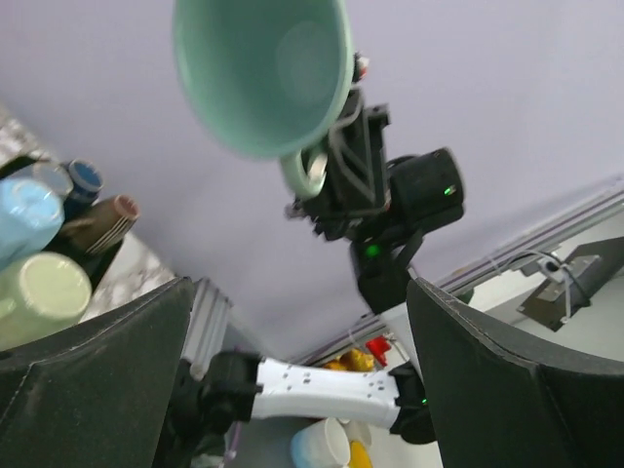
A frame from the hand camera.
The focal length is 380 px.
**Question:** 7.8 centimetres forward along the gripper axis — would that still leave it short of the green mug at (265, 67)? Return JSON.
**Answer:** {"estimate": true}

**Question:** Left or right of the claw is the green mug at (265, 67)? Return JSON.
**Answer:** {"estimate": "left"}

